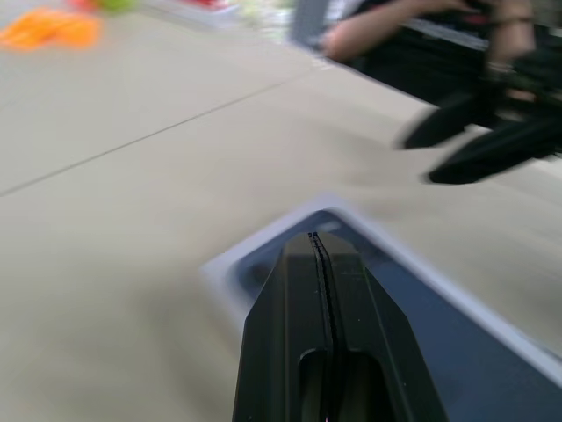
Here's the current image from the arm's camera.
What's the depth of the point at (34, 19) in this frame? Tell me briefly.
0.377 m, roughly.
How far is the point at (34, 19) to the point at (358, 38)? Answer in a sentence.
It's about 0.567 m.
For this image, determine the depth of the point at (426, 141). Tell me briefly.
Roughly 0.234 m.
how far apart the point at (38, 22) and the point at (421, 125)
Tell me briefly.
Looks like 0.412 m.
How far away from the viewer does the point at (192, 114) sit? Answer in a sentence.
It's 0.314 m away.
how far away is the point at (358, 38) from the camera in this shot
Answer in a sentence.
I'd estimate 0.713 m.
Judging from the image, how far is the point at (336, 410) from the point at (192, 114)? Answer in a sentence.
I get 0.295 m.
What's the camera depth reading for the point at (336, 410)? Tell me briefly.
0.062 m, roughly.
